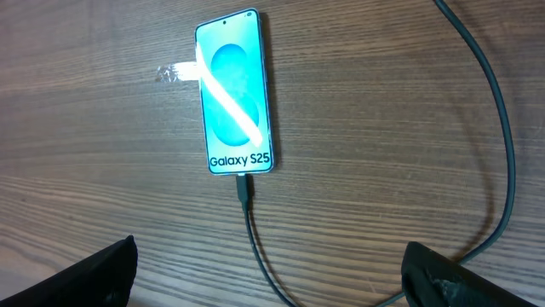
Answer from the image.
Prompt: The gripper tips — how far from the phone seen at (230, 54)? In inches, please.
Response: 8.2

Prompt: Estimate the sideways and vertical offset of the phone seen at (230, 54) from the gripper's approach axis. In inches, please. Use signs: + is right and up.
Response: -1.5, 1.9

